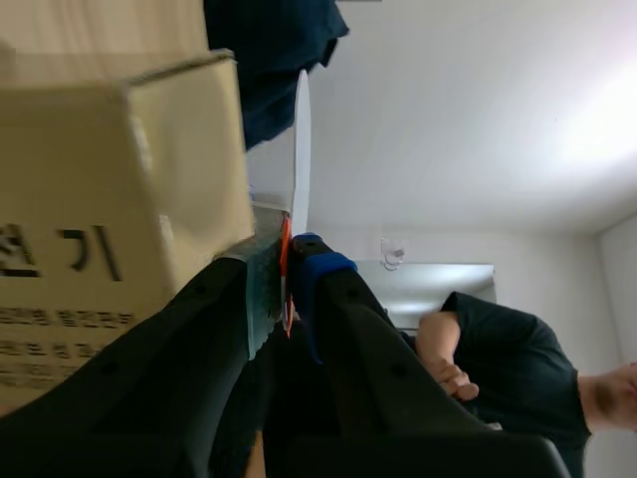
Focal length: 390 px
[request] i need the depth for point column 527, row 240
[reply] around 240.8 centimeters
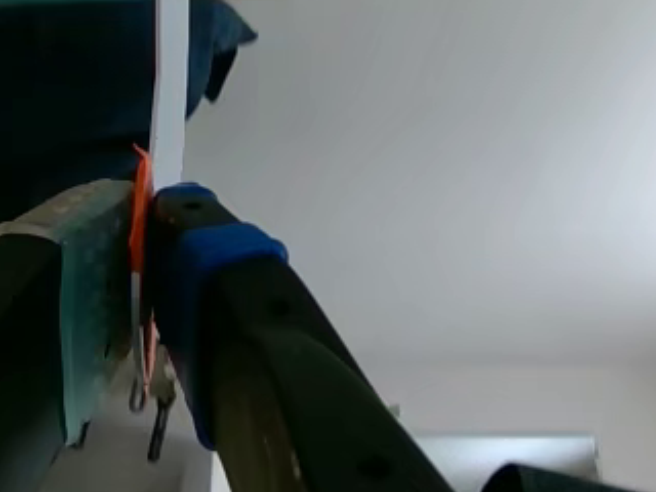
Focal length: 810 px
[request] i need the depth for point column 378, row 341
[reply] around 230.1 centimeters
